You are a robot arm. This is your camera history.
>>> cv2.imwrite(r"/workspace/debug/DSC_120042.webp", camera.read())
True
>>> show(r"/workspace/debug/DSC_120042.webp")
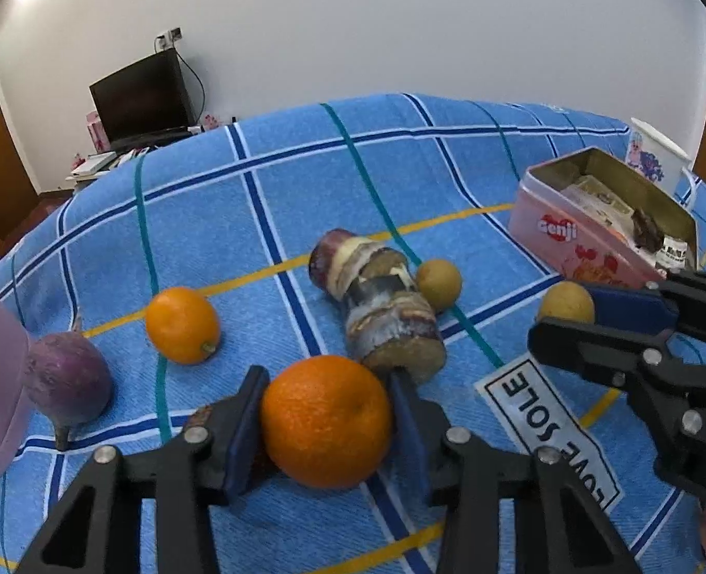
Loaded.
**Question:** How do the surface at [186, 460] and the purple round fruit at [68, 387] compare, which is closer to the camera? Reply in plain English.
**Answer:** From the camera's viewpoint, the closer of the surface at [186, 460] and the purple round fruit at [68, 387] is the surface at [186, 460].

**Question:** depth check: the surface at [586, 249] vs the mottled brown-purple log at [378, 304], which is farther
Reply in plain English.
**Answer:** Of the pair the surface at [586, 249] and the mottled brown-purple log at [378, 304], the one farther out is the surface at [586, 249].

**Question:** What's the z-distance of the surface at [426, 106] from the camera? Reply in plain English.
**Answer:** The surface at [426, 106] appears at a camera distance of 245 mm.

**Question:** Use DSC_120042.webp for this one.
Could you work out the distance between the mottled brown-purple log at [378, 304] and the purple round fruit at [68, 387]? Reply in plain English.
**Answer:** Measured in 3D, the distance from the mottled brown-purple log at [378, 304] to the purple round fruit at [68, 387] is 145 mm.

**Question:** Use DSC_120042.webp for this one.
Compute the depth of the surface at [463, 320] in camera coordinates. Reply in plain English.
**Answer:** The range from the camera to the surface at [463, 320] is 160 mm.

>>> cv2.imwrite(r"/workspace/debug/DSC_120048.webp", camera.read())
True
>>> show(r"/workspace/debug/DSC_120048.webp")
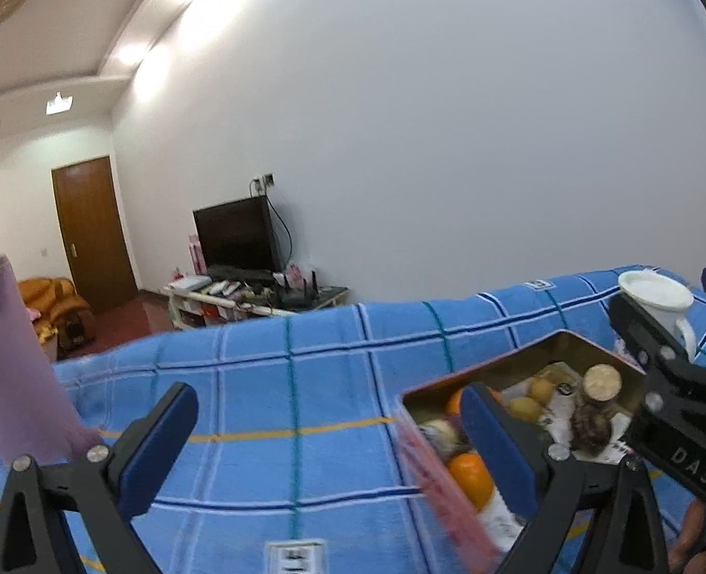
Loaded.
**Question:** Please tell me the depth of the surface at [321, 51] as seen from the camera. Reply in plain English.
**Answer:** From where the picture was taken, the surface at [321, 51] is about 1258 mm away.

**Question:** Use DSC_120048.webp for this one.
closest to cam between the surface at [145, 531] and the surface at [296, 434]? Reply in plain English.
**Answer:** Of the two, the surface at [145, 531] and the surface at [296, 434], the one nearest the camera is the surface at [145, 531].

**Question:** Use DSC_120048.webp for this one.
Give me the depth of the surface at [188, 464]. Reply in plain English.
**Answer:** The z-distance from the camera to the surface at [188, 464] is 218 mm.

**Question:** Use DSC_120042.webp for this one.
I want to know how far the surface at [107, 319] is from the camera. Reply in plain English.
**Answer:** The camera is separated from the surface at [107, 319] by 158 mm.

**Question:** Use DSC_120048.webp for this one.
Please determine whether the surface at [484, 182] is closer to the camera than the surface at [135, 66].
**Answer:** Yes.

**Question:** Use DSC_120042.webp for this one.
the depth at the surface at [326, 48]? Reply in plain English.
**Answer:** From the lens, the surface at [326, 48] is about 1010 mm away.

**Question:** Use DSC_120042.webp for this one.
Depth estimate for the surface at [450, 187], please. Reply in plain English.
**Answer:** Along the camera's viewing axis, the surface at [450, 187] is 236 mm out.

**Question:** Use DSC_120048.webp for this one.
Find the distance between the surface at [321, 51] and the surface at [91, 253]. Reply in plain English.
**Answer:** Between the surface at [321, 51] and the surface at [91, 253], the distance is 3813 mm.

